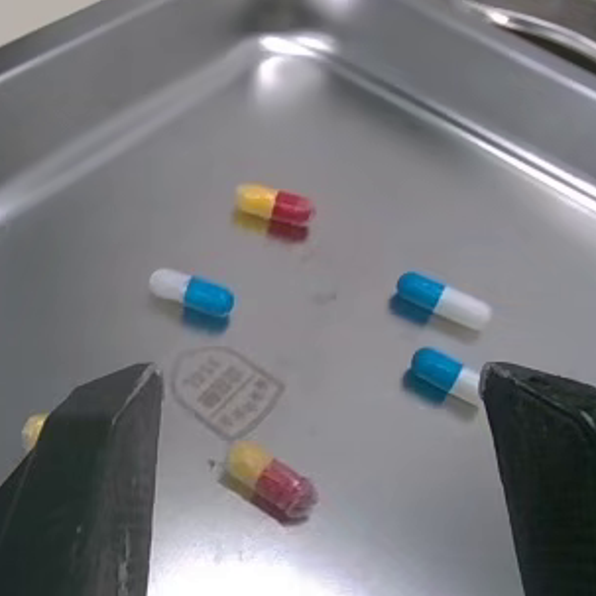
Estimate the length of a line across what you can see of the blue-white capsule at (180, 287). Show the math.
True span ≈ 2.1 cm
Endpoints: (152, 277), (231, 307)
Apparent span = sqrt((231 - 152)^2 + (307 - 277)^2) = 85 px
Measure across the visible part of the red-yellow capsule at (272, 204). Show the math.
True span ≈ 2.1 cm
Endpoints: (237, 196), (314, 214)
Apparent span = sqrt((314 - 237)^2 + (214 - 196)^2) = 79 px
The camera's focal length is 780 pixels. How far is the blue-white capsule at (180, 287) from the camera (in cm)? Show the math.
Distance = focal length * true span / apparent span = 780 * 2.1 / 85 = 19.3 cm
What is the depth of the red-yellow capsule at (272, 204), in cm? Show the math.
Distance = focal length * true span / apparent span = 780 * 2.1 / 79 = 20.7 cm
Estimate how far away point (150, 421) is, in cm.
9.8
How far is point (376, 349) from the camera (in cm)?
18.6
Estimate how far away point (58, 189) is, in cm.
20.5
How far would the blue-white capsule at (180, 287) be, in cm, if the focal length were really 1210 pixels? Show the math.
Distance = focal length * true span / apparent span = 1210 * 2.1 / 85 = 29.9 cm
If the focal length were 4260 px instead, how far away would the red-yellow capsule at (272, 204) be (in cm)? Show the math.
Distance = focal length * true span / apparent span = 4260 * 2.1 / 79 = 113.2 cm
